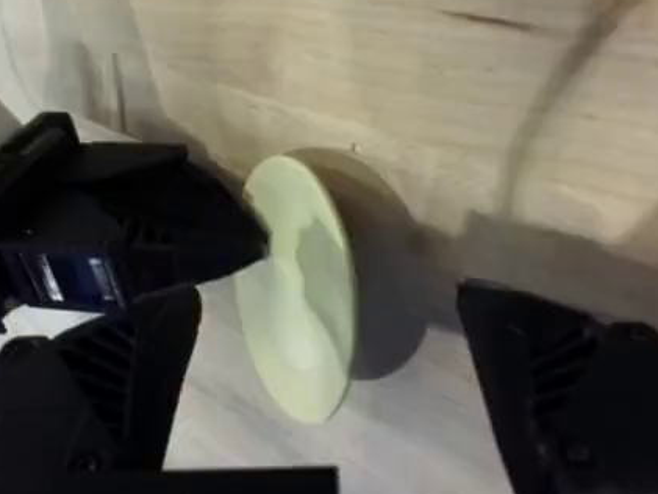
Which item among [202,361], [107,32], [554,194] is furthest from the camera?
[202,361]

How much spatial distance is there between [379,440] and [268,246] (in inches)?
4.27

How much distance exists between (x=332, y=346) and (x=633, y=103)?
138 millimetres

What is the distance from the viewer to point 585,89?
17.1 cm

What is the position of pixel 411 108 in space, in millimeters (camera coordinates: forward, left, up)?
(210, -30, 51)

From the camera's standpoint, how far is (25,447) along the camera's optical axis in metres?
0.116

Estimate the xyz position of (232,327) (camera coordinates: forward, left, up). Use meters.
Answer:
(0.326, 0.055, -0.046)

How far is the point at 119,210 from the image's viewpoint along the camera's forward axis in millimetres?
251

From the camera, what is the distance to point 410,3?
0.650ft

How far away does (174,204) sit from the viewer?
26.2 cm

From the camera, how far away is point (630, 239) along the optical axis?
17.6cm

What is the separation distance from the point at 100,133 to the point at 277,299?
0.169m

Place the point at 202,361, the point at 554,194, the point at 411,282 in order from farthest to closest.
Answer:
the point at 202,361 → the point at 411,282 → the point at 554,194

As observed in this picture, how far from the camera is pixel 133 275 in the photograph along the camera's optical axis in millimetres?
236

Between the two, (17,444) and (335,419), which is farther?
(335,419)

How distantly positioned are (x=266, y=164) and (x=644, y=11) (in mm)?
150

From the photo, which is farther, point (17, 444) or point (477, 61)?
point (477, 61)

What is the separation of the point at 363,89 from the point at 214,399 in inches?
9.05

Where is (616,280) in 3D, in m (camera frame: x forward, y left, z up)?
(0.183, -0.091, -0.011)

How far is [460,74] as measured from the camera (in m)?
0.194

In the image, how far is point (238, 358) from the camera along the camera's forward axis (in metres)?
0.333

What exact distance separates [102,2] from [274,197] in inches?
6.24

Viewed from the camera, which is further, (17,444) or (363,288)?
(363,288)
